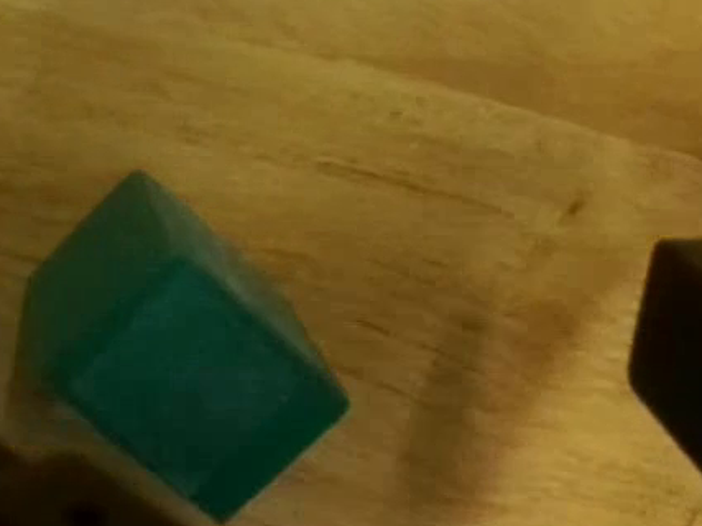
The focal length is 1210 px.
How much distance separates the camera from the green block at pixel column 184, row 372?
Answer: Approximately 6.3 inches.
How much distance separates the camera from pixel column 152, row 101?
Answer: Approximately 7.6 inches.
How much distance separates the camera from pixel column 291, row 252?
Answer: Approximately 8.2 inches.
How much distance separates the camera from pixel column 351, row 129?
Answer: Approximately 8.0 inches.
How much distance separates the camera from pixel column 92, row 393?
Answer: Approximately 6.2 inches.
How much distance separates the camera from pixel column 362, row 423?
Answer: Approximately 8.7 inches.
